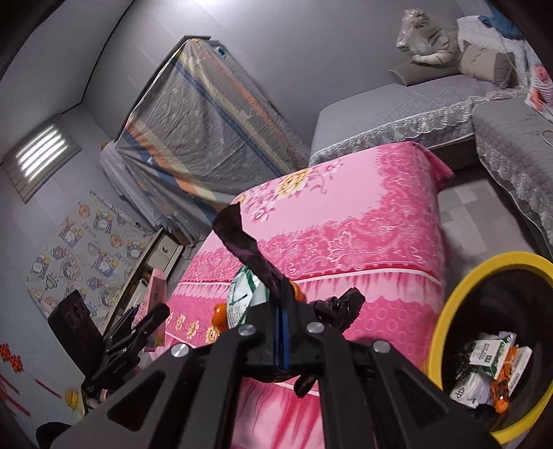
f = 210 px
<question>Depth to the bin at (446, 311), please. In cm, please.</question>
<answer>20.4</answer>
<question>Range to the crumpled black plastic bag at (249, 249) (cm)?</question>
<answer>9.8</answer>
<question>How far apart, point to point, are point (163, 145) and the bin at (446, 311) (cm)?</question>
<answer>214.8</answer>
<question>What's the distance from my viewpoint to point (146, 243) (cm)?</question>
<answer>242.6</answer>
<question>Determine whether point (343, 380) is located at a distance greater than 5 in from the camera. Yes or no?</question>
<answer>no</answer>
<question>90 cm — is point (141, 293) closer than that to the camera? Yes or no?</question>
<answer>no</answer>
